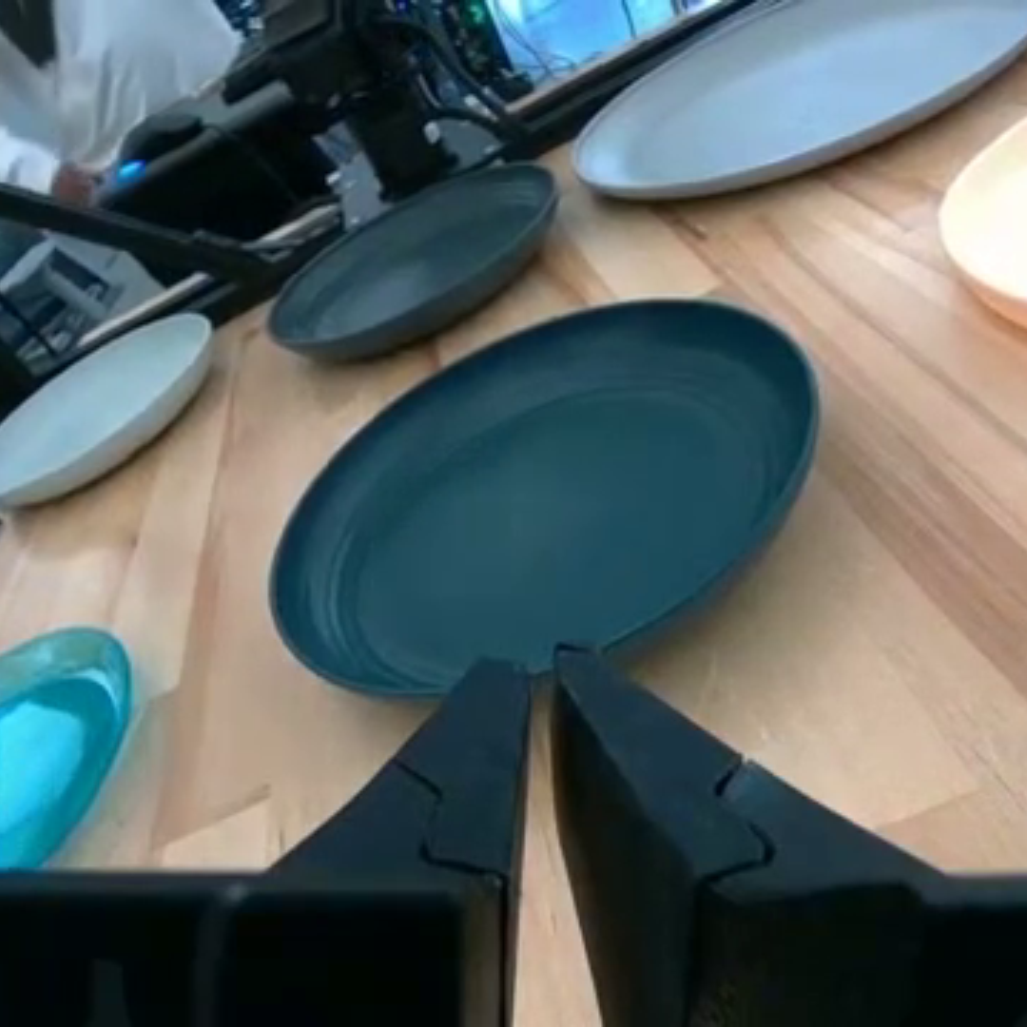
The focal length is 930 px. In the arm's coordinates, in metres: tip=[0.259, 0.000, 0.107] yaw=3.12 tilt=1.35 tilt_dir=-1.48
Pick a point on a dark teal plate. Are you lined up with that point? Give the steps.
Dark teal plate: at (537, 492)
Where the gripper would land, going straight down: below the picture
Offset right in the picture ≈ -0.034 m
Offset up in the picture ≈ 0.216 m
Picture right, in the arm's axes = (cos(yaw), sin(yaw)) = (cos(3.12), sin(3.12)) = (-1.000, 0.022)
Picture up, in the arm's axes = (-sin(yaw), cos(yaw)) = (-0.022, -1.000)
Move = offset right × picture right + offset up × picture up = -0.034 × (-1.000, 0.022) + 0.216 × (-0.022, -1.000) = (0.029, -0.217) m
Goal = tip + move = (0.259, 0.000) + (0.029, -0.217) = (0.288, -0.217) m
Distance to move = √(0.029² + (-0.217)²) = 0.219 m
Lined up (within 0.02 m)? 0.219 ≥ 0.02, so no
